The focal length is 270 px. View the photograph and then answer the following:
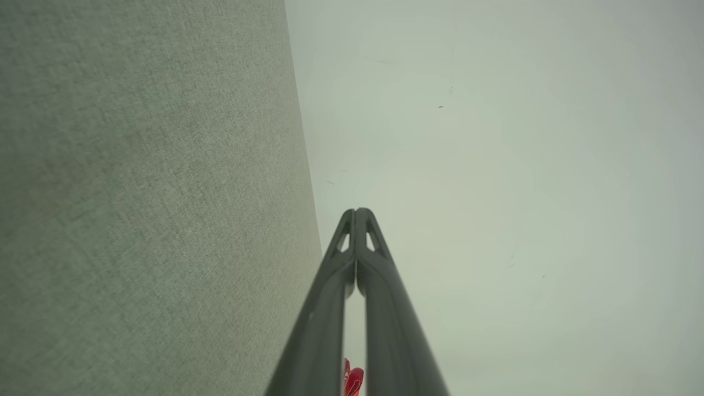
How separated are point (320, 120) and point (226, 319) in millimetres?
432

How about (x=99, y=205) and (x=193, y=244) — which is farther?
(x=193, y=244)

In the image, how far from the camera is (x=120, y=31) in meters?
0.136

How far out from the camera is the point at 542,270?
64.5 centimetres

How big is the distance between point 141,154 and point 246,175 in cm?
12.3

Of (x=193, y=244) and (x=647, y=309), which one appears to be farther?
(x=647, y=309)

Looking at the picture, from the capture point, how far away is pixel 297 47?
1.659ft

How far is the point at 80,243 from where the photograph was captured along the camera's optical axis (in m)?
0.122

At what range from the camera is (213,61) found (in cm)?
21.8

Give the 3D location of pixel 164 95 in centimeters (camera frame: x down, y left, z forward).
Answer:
(-7.3, 12.0, 16.7)

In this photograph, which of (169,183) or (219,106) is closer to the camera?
(169,183)

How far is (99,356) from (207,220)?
10.7 cm

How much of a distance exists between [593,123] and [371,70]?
1.433 feet

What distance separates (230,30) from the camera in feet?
0.803

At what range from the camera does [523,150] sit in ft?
1.736

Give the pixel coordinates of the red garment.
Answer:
(352, 379)

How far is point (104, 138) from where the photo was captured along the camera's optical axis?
0.131 meters

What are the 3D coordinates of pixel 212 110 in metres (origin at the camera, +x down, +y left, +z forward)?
(-0.081, 0.114, 0.215)
